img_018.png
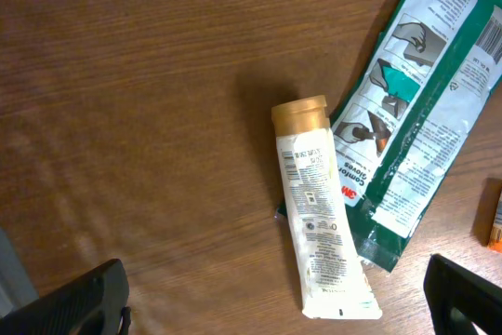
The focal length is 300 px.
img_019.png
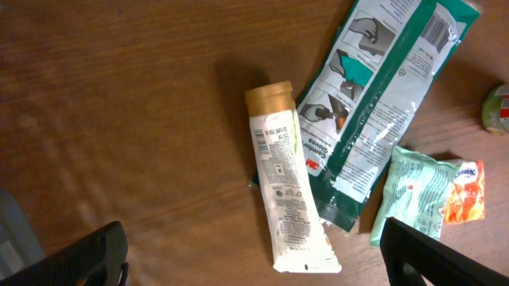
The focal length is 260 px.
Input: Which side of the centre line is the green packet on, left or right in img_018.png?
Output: right
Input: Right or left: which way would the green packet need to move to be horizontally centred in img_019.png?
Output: left
